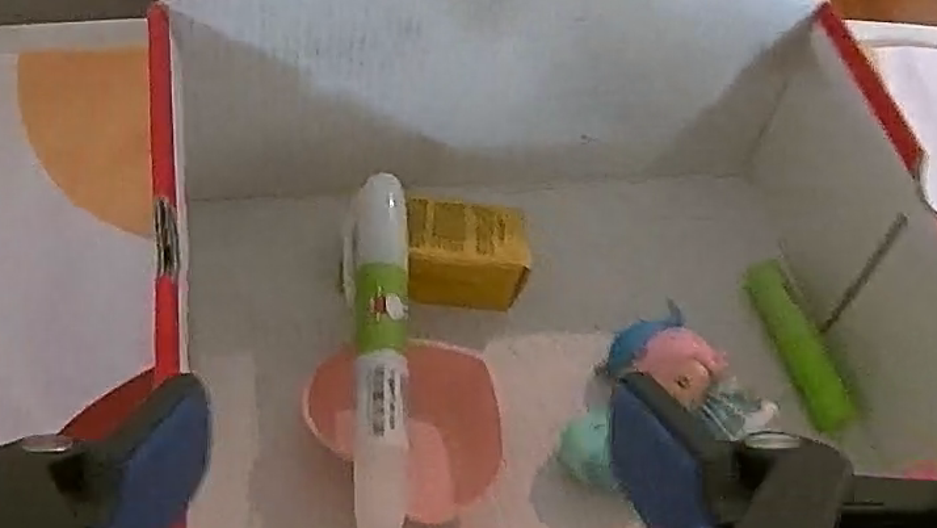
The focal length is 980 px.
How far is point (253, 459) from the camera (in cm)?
33.6
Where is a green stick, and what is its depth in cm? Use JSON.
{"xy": [801, 348], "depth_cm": 37.8}
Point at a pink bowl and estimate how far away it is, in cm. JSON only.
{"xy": [459, 440], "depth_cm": 34.2}
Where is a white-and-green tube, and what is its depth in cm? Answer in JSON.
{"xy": [378, 334], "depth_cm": 32.7}
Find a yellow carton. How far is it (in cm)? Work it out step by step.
Pixel: (467, 252)
Edge pixels: (408, 248), (530, 262)
Size in pixels = sqrt((530 - 408)^2 + (262 - 248)^2) = 123 px
Physical size: about 4.7 cm
Depth = focal length * physical size / size in pixels = 980 * 4.7 / 123 = 37.4 cm
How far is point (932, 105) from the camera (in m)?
0.512
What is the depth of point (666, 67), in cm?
40.4
